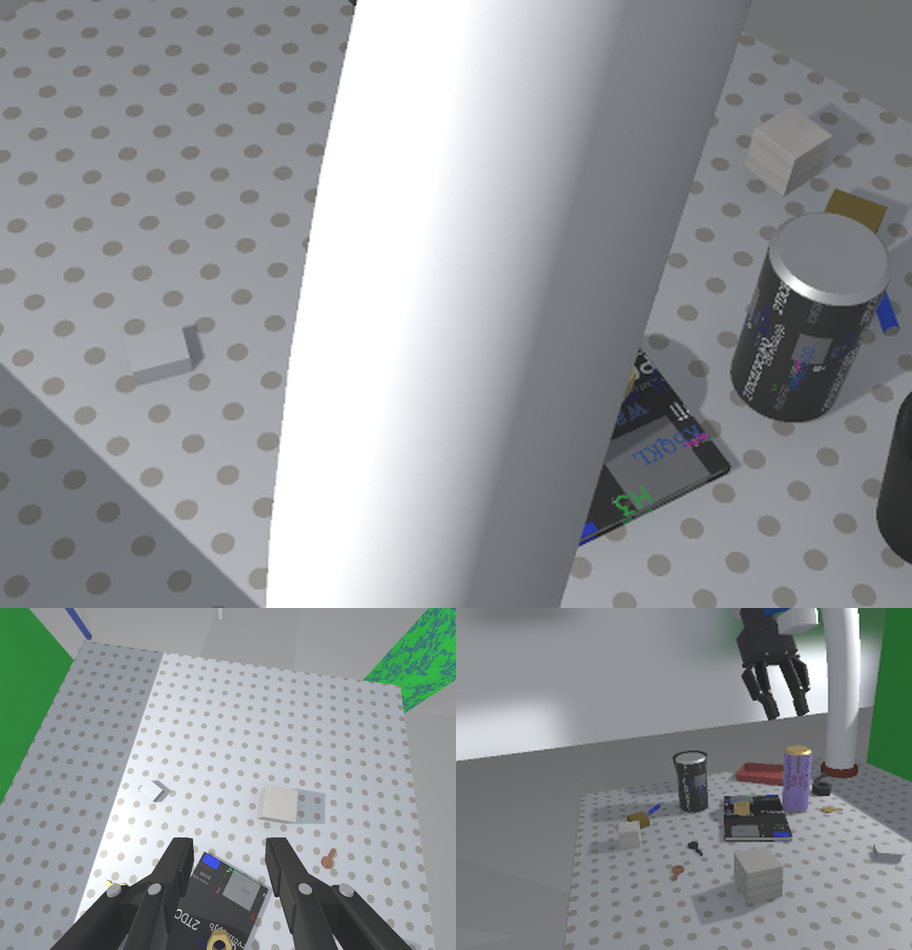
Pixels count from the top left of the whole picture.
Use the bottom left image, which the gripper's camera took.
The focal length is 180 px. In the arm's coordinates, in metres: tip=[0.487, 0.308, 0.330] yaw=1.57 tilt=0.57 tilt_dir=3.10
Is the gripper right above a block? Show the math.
Block: pixel (151, 790)
Going straight down, the gripper lands at: (225, 837)
Error right in the picture ≈ -0.137 m
Error up in the picture ≈ 0.084 m
Picture right, in the arm's axes = (cos(yaw), sin(yaw)) = (cos(1.57), sin(1.57)) = (0.001, 1.000)
Picture up, in the arm's axes = (-sin(yaw), cos(yaw)) = (-1.000, 0.001)
Move = error right × picture right + error up × picture up = -0.137 × (0.001, 1.000) + 0.084 × (-1.000, 0.001) = (-0.084, -0.137) m
Goal = tip + move = (0.487, 0.308) + (-0.084, -0.137) = (0.403, 0.171) m
Distance to move = √((-0.084)² + (-0.137)²) = 0.161 m
Lined up (within 0.02 m)? 0.161 ≥ 0.02, so no
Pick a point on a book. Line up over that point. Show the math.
Book: pixel (216, 907)
Going straight down, the gripper lands at: (225, 837)
Error right in the picture ≈ -0.015 m
Error up in the picture ≈ -0.106 m
Picture right, in the arm's axes = (cos(yaw), sin(yaw)) = (cos(1.57), sin(1.57)) = (0.001, 1.000)
Picture up, in the arm's axes = (-sin(yaw), cos(yaw)) = (-1.000, 0.001)
Move = error right × picture right + error up × picture up = -0.015 × (0.001, 1.000) + (-0.106) × (-1.000, 0.001) = (0.106, -0.015) m
Goal = tip + move = (0.487, 0.308) + (0.106, -0.015) = (0.593, 0.293) m
Distance to move = √(0.106² + (-0.015)²) = 0.107 m
Lined up before the move (within 0.02 m)? 0.107 ≥ 0.02, so no
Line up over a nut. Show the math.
Nut: pixel (219, 936)
Going straight down, the gripper lands at: (225, 837)
Error right in the picture ≈ -0.008 m
Error up in the picture ≈ -0.136 m
Picture right, in the arm's axes = (cos(yaw), sin(yaw)) = (cos(1.57), sin(1.57)) = (0.001, 1.000)
Picture up, in the arm's axes = (-sin(yaw), cos(yaw)) = (-1.000, 0.001)
Move = error right × picture right + error up × picture up = -0.008 × (0.001, 1.000) + (-0.136) × (-1.000, 0.001) = (0.136, -0.008) m
Goal = tip + move = (0.487, 0.308) + (0.136, -0.008) = (0.623, 0.300) m
Distance to move = √(0.136² + (-0.008)²) = 0.136 m
Lined up before the move (within 0.02 m)? 0.136 ≥ 0.02, so no
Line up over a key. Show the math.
Key: pixel (328, 859)
Going straight down, the gripper lands at: (225, 837)
Error right in the picture ≈ 0.182 m
Error up in the picture ≈ -0.036 m
Picture right, in the arm's axes = (cos(yaw), sin(yaw)) = (cos(1.57), sin(1.57)) = (0.001, 1.000)
Picture up, in the arm's axes = (-sin(yaw), cos(yaw)) = (-1.000, 0.001)
Move = error right × picture right + error up × picture up = 0.182 × (0.001, 1.000) + (-0.036) × (-1.000, 0.001) = (0.036, 0.182) m
Goal = tip + move = (0.487, 0.308) + (0.036, 0.182) = (0.523, 0.490) m
Distance to move = √(0.036² + 0.182²) = 0.186 m
Lined up before the move (within 0.02 m)? 0.186 ≥ 0.02, so no
